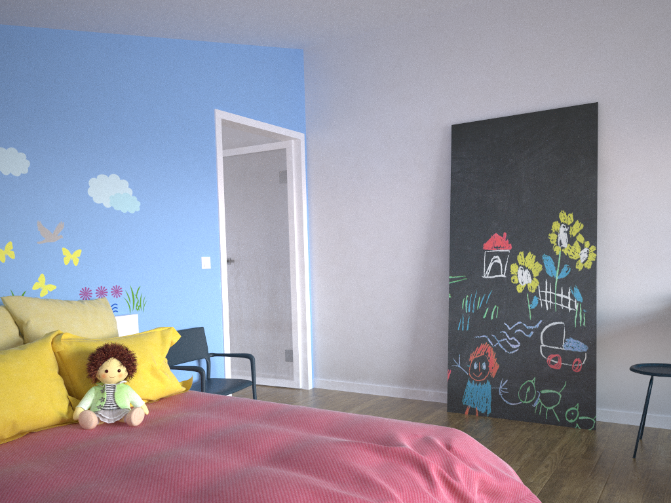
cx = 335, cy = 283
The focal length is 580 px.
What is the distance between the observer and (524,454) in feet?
10.3

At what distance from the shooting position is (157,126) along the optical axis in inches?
139

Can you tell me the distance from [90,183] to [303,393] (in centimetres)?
238

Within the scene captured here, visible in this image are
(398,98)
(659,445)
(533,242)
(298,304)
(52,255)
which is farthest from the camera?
(298,304)

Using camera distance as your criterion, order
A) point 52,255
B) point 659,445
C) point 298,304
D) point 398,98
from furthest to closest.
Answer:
1. point 298,304
2. point 398,98
3. point 659,445
4. point 52,255

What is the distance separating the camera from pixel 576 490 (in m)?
2.65

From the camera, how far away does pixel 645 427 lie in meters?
3.56

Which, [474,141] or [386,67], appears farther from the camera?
[386,67]

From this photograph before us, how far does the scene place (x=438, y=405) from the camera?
4.23m

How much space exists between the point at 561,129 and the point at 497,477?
2.54 meters

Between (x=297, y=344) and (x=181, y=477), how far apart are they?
3159 mm

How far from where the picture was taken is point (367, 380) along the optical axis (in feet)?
15.2

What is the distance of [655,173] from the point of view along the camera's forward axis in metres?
3.48

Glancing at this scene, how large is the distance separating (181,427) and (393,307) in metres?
2.54

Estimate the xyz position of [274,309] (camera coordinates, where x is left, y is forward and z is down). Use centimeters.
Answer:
(52, 496, 22)

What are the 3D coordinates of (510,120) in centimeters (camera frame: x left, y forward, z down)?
(-117, 389, -109)

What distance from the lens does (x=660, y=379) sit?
3.52 m

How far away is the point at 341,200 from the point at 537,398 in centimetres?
212

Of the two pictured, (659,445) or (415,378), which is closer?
(659,445)

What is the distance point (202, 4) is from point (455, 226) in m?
2.14

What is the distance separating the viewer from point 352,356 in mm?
4707

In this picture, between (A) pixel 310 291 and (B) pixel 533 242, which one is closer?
(B) pixel 533 242

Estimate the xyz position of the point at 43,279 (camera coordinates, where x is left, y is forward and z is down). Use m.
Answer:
(1.47, 2.93, -0.02)
